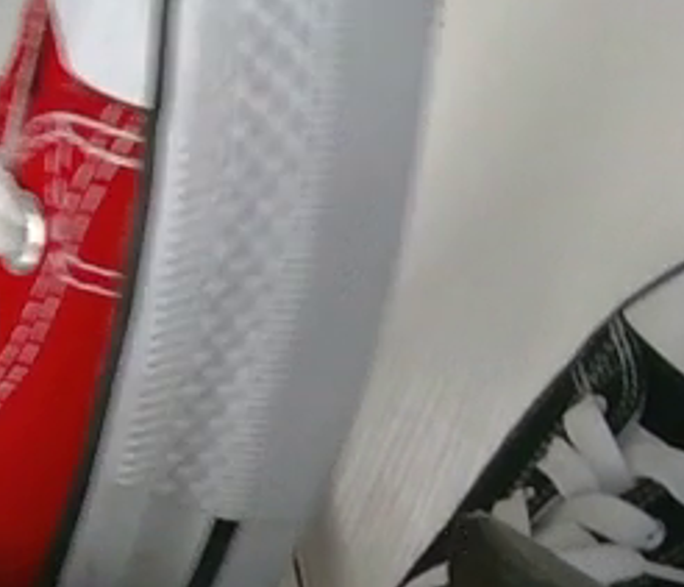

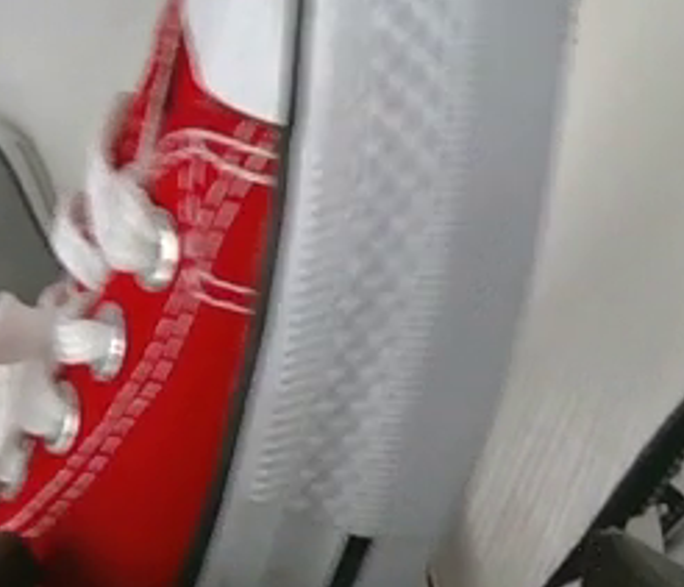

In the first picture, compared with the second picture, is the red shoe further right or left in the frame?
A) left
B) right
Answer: A
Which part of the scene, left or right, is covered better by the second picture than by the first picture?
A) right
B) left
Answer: B
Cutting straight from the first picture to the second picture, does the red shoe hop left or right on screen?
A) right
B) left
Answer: A
